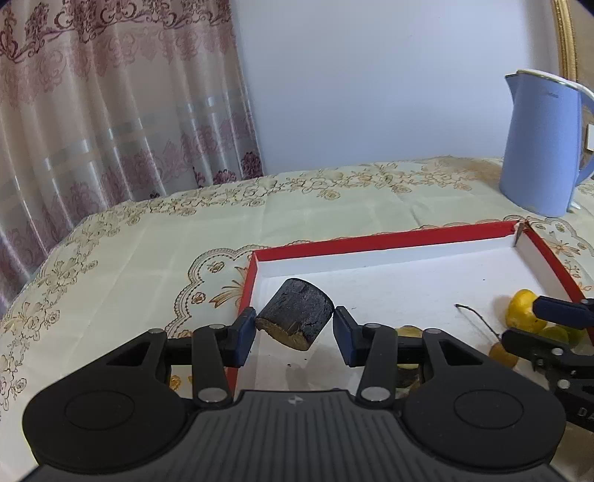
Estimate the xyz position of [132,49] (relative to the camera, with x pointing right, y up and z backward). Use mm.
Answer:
(-492, 600, -574)

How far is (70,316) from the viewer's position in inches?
10.69

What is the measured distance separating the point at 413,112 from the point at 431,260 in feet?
2.84

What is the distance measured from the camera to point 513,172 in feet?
1.13

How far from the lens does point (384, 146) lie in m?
1.02

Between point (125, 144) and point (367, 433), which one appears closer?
point (367, 433)

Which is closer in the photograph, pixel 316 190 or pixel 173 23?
pixel 316 190

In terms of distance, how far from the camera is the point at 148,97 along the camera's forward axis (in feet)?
2.29

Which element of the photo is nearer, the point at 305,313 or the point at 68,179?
the point at 305,313

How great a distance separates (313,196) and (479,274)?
0.28 metres

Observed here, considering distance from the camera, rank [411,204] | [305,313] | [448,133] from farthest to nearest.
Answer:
[448,133]
[411,204]
[305,313]

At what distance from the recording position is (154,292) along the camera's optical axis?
29.8 cm

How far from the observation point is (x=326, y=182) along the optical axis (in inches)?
18.81

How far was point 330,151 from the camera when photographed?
1.11m

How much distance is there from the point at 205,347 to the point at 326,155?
45.04 inches

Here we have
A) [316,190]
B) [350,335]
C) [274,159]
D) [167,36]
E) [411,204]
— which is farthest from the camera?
[274,159]

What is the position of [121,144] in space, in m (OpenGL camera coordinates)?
(-0.544, 0.324, -0.708)

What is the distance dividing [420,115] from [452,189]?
2.160ft

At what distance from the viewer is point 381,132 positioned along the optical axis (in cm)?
99.1

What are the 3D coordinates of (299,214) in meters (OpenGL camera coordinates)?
(0.006, 0.047, -0.397)

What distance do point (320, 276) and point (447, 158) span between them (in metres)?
0.46

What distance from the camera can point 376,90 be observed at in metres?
0.90

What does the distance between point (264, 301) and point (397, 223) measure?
20.2 cm
